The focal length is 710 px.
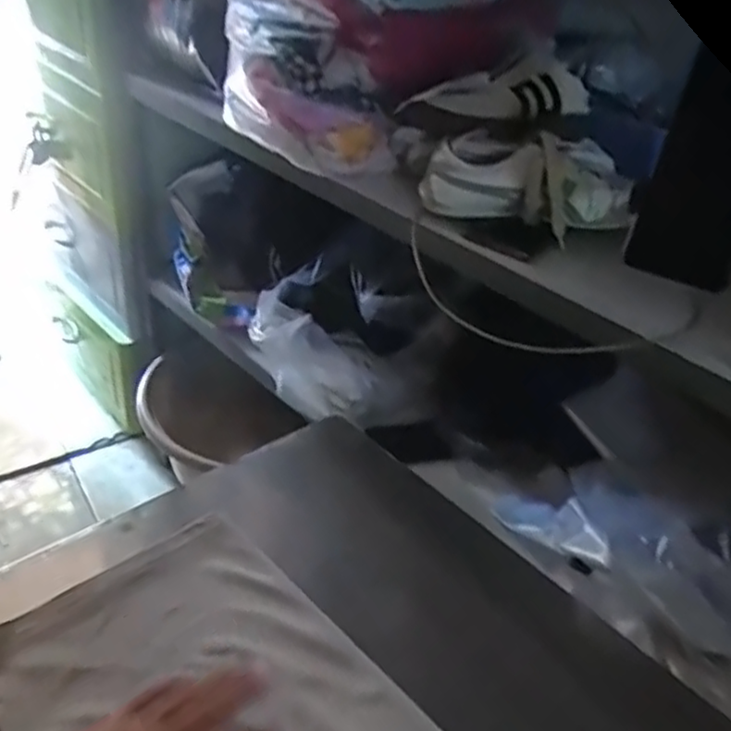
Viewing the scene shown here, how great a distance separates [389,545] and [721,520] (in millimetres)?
421

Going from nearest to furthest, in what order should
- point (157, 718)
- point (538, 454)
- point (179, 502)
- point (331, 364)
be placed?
point (157, 718)
point (179, 502)
point (538, 454)
point (331, 364)

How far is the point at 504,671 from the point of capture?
98.2cm

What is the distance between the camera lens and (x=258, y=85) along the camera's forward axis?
0.866 m

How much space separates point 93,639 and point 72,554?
0.387 ft

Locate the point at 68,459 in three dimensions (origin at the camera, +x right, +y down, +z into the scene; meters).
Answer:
(-0.701, 0.222, 1.677)

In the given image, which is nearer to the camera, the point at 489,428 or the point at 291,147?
the point at 291,147

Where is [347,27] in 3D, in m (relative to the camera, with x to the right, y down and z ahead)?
(-0.019, -0.355, 0.744)

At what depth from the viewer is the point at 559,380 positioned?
0.952 meters

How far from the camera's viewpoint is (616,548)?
730mm

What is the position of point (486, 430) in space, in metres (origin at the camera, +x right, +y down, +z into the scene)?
(0.171, 0.092, 1.003)

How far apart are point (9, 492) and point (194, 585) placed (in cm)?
107.6

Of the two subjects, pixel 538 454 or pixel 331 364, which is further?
pixel 331 364

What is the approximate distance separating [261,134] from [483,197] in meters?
0.312

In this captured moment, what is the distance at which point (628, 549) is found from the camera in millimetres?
725

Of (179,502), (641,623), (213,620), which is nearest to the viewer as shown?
(213,620)

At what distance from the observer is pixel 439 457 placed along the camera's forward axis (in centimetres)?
98.0

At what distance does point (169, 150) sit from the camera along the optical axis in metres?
1.213

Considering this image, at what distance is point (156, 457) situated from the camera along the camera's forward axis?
170.8cm

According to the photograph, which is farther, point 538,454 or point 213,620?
point 538,454

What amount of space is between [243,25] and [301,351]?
0.430 metres

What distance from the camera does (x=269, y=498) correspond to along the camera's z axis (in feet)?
3.008

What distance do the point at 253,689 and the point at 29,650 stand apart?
219 mm
